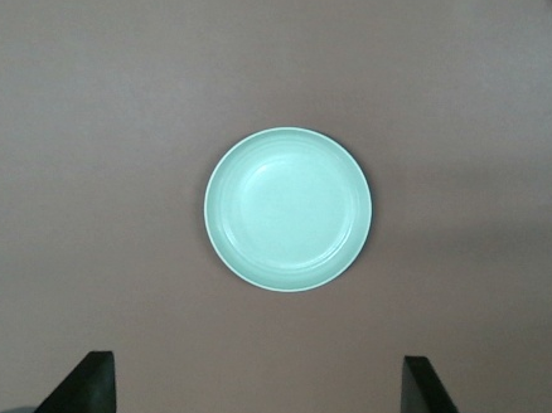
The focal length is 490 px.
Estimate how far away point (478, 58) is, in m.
0.584
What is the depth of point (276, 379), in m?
0.641
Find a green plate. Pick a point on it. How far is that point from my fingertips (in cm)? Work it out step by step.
Where the fingertips would meet: pixel (259, 379), depth ≈ 16.4 cm
Green plate: pixel (287, 209), depth ≈ 60.7 cm
Ahead = object depth - fingertip depth = 60.7 - 16.4 = 44.3 cm
Right of the fingertips ≈ 0.8 cm
Down from the fingertips ≈ -4.5 cm
Straight-line distance = √(ahead² + right² + down²) = √(44.3² + 0.8² + (-4.5)²) = 44.5 cm
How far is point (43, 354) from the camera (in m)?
0.642
